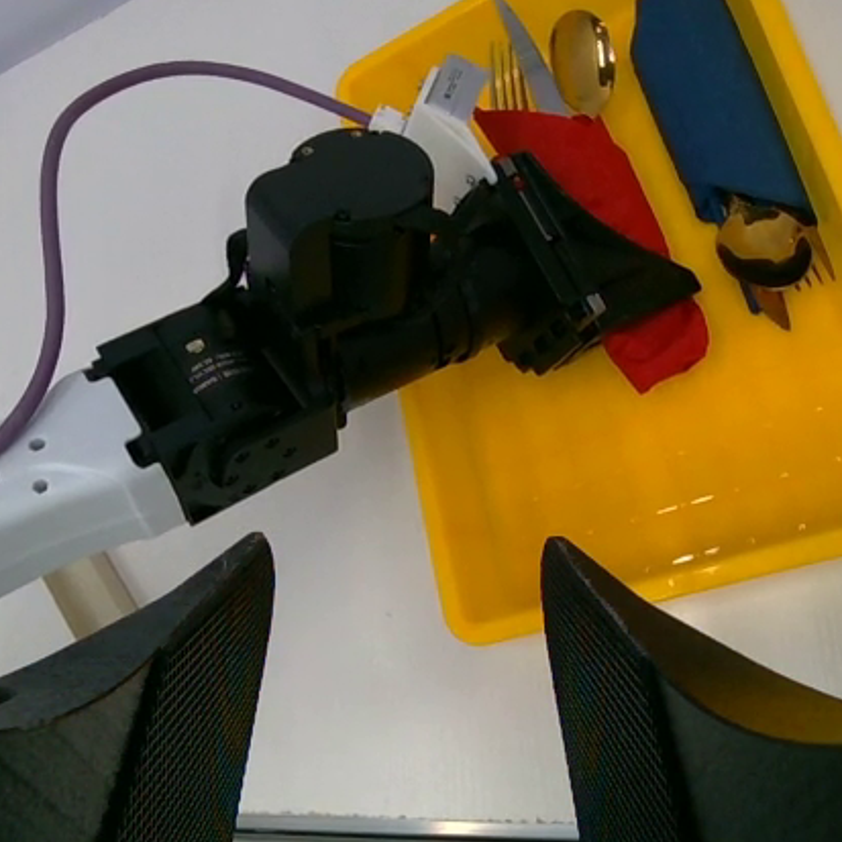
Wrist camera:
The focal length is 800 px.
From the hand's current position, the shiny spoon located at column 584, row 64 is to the right.
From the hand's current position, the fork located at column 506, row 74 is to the right.
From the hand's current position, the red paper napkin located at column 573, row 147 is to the right.
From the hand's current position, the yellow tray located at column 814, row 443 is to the right.
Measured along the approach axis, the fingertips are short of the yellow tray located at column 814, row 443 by 18.1 cm.
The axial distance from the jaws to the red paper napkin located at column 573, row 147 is 32.4 cm.
